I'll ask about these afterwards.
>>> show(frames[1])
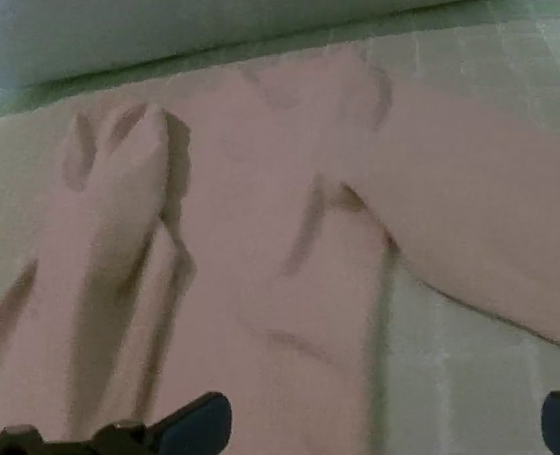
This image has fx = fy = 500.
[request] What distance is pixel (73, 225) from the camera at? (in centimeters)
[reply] 29.5 centimeters
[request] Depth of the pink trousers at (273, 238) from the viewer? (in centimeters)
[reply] 26.7 centimeters
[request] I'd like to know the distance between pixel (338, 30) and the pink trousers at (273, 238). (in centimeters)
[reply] 26.5 centimeters
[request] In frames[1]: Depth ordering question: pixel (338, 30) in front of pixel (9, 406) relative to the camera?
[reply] no
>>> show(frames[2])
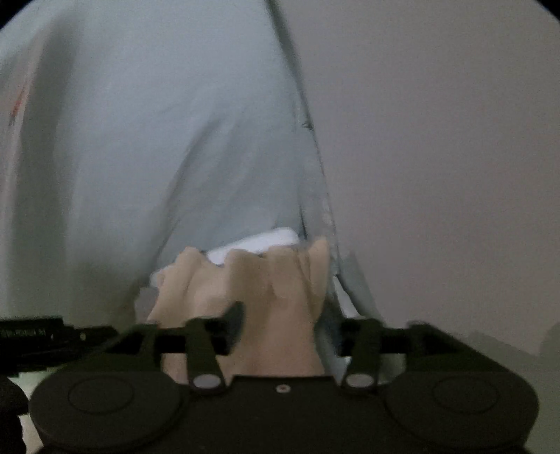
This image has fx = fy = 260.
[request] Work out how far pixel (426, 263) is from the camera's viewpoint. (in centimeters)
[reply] 15.2 centimeters
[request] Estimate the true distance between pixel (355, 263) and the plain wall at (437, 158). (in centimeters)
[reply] 17.6 centimeters
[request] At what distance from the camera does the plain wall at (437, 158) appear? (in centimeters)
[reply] 11.0 centimeters
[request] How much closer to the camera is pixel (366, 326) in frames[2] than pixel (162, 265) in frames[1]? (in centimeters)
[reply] 18.1 centimeters
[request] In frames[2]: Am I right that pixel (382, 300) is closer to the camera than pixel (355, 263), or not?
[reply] yes
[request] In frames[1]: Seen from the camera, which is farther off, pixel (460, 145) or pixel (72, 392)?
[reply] pixel (460, 145)
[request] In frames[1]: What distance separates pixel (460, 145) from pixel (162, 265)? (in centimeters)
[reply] 18.7 centimeters
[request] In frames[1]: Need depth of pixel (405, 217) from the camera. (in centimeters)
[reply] 25.1 centimeters
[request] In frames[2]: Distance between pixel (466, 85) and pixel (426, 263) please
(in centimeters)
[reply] 11.4 centimeters
